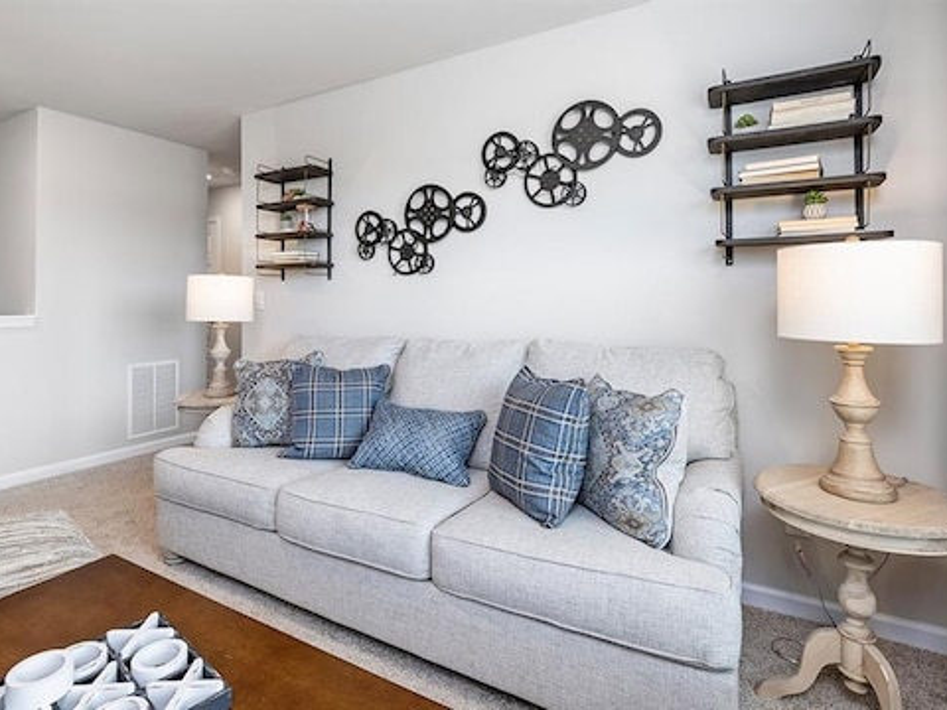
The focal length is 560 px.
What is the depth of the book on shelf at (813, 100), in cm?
190.9
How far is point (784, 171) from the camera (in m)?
1.94
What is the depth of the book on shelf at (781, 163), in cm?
193.7
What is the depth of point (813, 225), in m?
1.90
